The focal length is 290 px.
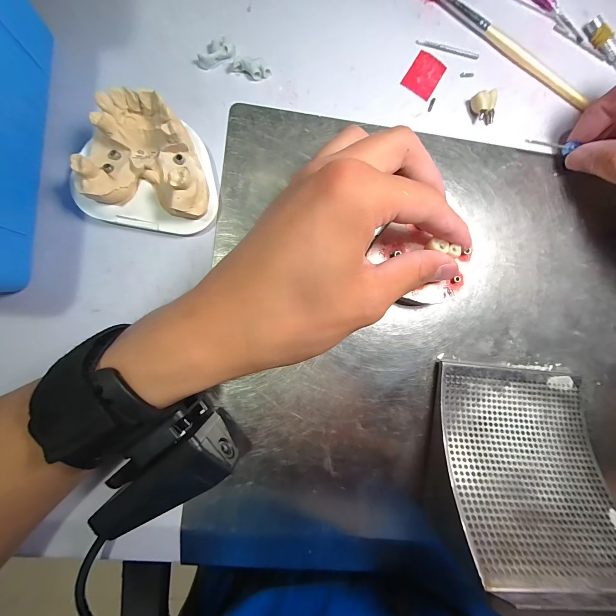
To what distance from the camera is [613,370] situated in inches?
7.84

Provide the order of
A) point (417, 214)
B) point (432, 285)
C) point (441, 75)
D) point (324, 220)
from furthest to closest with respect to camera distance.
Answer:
point (441, 75), point (432, 285), point (417, 214), point (324, 220)

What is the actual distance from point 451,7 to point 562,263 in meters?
0.19

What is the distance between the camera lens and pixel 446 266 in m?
0.16

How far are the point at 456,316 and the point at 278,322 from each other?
130mm

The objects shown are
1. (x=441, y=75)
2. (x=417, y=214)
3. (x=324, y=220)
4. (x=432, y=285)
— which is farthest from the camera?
(x=441, y=75)

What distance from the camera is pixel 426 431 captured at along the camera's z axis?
0.620ft

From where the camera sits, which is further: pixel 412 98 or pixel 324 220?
pixel 412 98

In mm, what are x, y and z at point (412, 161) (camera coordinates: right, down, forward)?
(52, -72, 145)

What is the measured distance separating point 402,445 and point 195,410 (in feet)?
0.42

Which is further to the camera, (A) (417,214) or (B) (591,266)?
(B) (591,266)

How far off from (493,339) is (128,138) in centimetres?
24.6

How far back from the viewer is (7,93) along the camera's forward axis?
13.9 cm

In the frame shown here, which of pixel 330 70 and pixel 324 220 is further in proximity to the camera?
pixel 330 70

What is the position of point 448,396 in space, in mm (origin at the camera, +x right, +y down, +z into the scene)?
(87, 55, 182)

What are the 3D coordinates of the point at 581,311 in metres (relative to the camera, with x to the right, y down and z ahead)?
(0.187, 0.003, 0.200)

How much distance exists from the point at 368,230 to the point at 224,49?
0.519 feet

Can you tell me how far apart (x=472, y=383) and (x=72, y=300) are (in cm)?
24.7

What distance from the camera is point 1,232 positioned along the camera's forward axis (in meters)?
0.14

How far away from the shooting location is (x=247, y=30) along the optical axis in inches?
7.16

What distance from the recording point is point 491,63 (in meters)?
0.20

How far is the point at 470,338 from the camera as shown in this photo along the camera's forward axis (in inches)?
7.55

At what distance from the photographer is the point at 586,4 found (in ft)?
0.68
